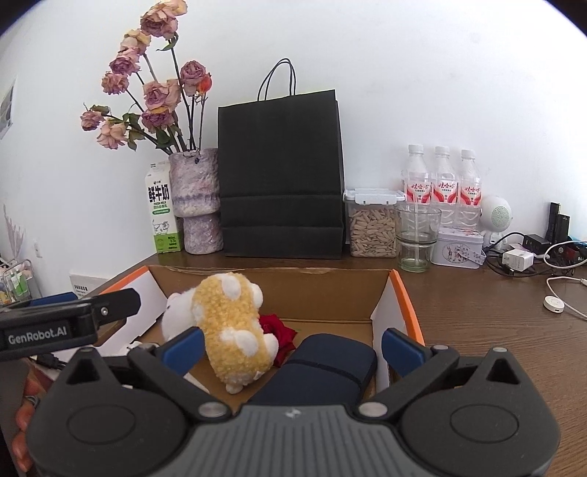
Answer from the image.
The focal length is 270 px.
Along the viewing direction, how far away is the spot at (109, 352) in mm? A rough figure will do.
About 245 mm.

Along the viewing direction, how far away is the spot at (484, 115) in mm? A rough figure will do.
About 436 mm.

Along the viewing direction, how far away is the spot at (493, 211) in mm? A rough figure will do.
About 459 mm.

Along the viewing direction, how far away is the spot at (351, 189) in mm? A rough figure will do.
About 583 mm.

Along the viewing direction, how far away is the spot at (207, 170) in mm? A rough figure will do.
About 544 mm.

